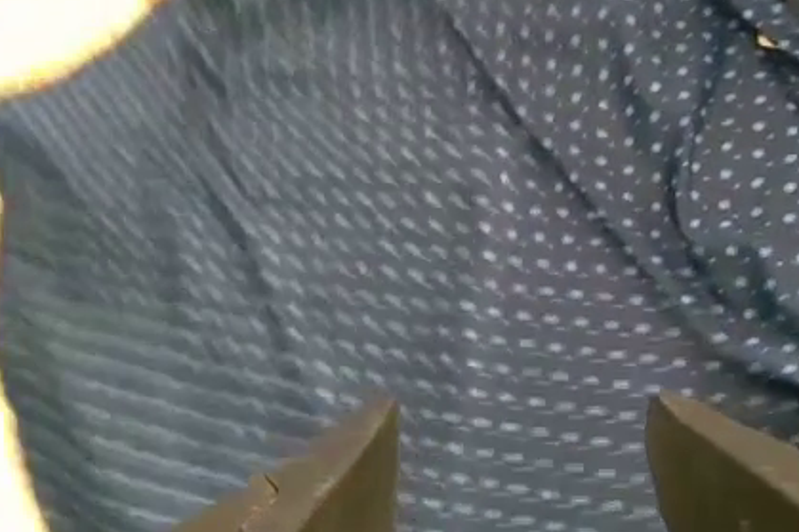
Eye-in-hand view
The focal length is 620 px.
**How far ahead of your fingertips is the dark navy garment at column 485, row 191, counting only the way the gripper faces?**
approx. 9.8 inches

